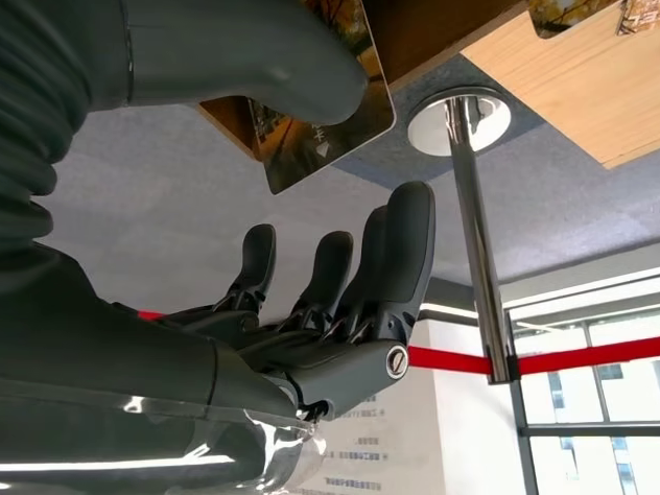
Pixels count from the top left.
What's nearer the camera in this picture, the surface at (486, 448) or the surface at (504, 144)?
The surface at (504, 144).
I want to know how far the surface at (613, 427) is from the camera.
About 7.6 feet.
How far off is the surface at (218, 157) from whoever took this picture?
About 5.0 feet.
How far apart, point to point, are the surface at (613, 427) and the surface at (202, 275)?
About 7.7 feet.
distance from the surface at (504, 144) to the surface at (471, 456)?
About 5.4 feet.
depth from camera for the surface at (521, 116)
About 4.2 feet.
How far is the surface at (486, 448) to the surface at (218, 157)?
About 6.6 feet.
